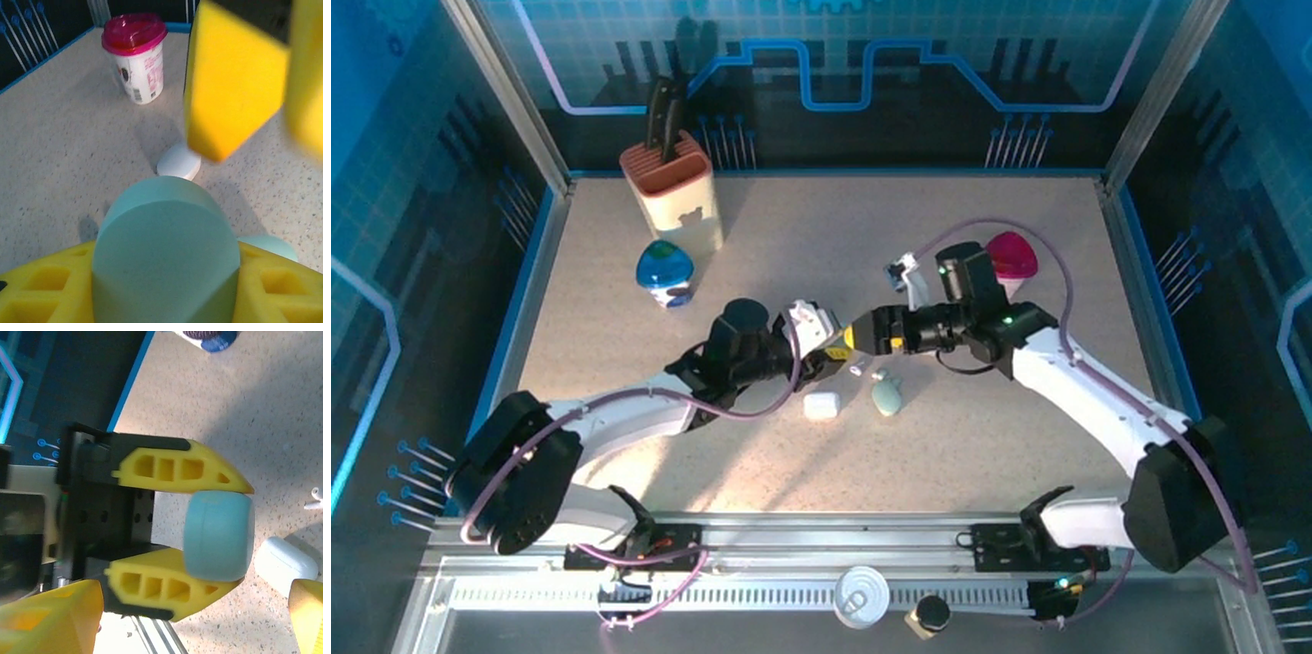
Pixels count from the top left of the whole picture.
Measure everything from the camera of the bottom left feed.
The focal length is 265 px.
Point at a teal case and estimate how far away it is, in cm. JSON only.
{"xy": [217, 535], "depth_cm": 10.6}
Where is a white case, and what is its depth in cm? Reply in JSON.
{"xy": [287, 565], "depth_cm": 24.4}
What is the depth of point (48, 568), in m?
0.14
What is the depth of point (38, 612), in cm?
7.0
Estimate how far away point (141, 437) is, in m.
0.13
